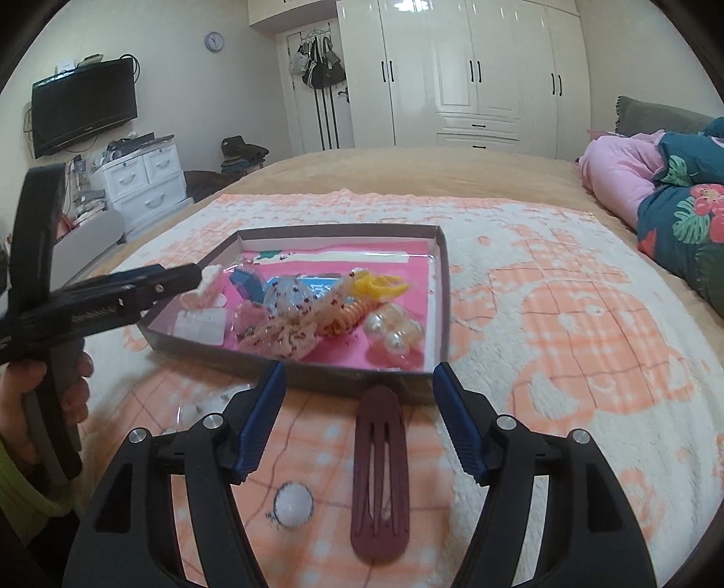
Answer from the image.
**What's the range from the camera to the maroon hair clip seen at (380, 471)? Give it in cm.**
13.5

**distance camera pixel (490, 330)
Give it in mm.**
223

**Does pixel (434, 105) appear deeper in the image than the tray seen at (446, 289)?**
yes

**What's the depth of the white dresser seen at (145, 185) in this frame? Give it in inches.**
43.8

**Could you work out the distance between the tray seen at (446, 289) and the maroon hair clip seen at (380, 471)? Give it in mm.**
156

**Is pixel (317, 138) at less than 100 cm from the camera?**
no

